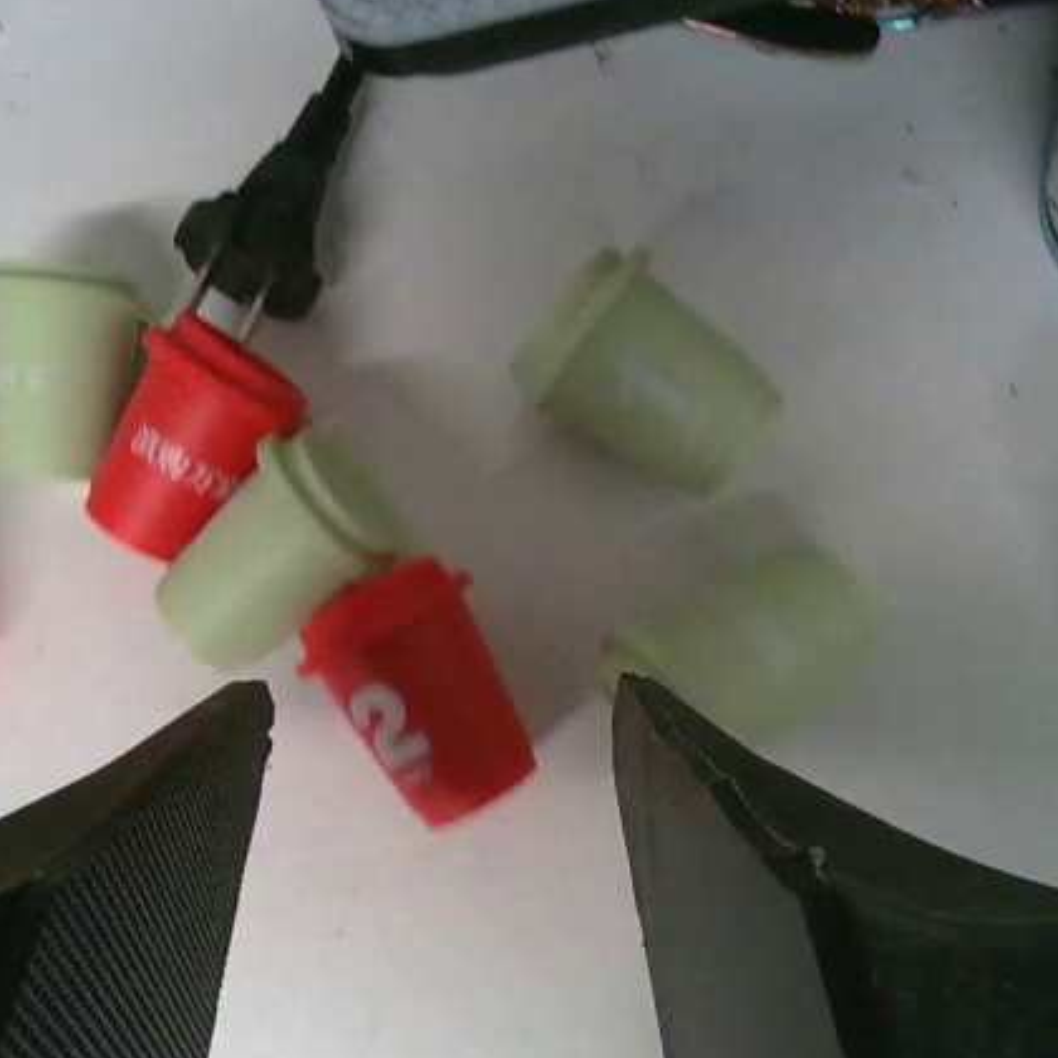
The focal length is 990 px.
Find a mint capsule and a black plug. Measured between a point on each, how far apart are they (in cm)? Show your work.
Mint capsule: at (270, 545), depth ≈ 17.9 cm
Black plug: at (255, 217), depth ≈ 19.6 cm
Gap in the image plane ≈ 6.6 cm
Depth gap = 19.6 - 17.9 = 1.7 cm
Distance = sqrt(gap in the image plane^2 + depth gap^2) = sqrt(6.6^2 + 1.7^2) = 6.8 cm
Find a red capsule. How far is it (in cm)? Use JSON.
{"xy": [414, 686], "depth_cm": 17.1}
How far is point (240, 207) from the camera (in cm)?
19.6
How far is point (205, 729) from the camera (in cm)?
12.0
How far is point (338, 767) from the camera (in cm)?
20.0
